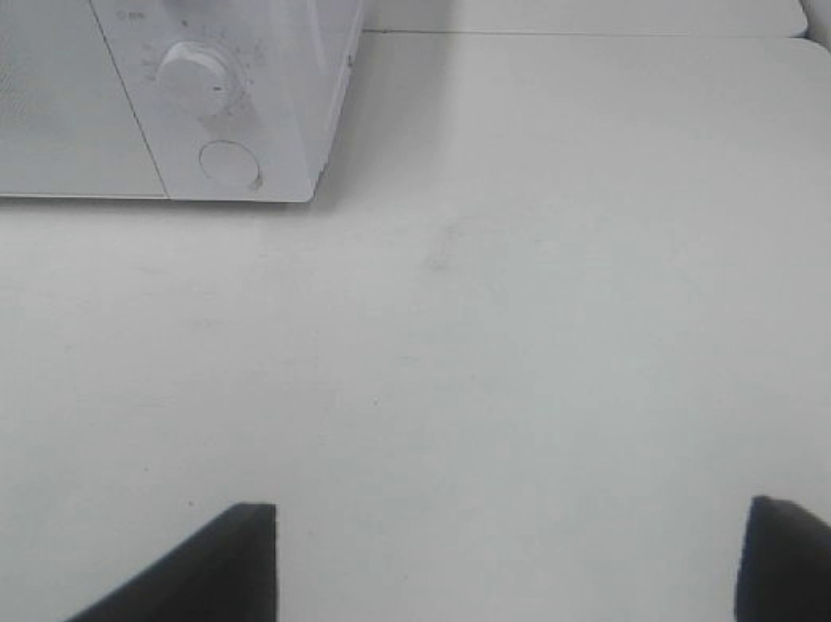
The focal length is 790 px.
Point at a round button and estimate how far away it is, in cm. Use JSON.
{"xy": [228, 163], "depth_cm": 48.9}
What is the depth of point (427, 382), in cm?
44.0
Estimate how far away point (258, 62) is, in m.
0.438
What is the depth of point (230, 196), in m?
0.510
